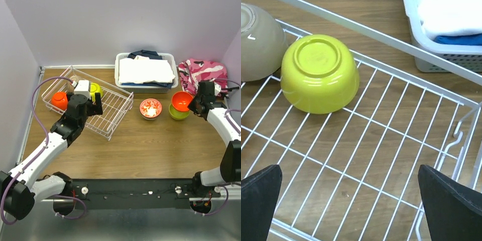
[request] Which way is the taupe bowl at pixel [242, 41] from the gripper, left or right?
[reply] Left
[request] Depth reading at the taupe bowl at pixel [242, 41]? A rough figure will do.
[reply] 12 inches
